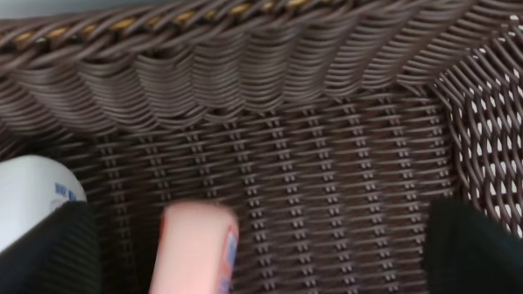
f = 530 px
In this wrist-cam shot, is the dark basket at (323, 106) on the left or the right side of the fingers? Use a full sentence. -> To center on the dark basket at (323, 106), the arm must translate right.
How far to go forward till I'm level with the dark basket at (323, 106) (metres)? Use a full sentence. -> The dark basket at (323, 106) lies ahead of the gripper tips, along the gripper axis, by 0.145m.
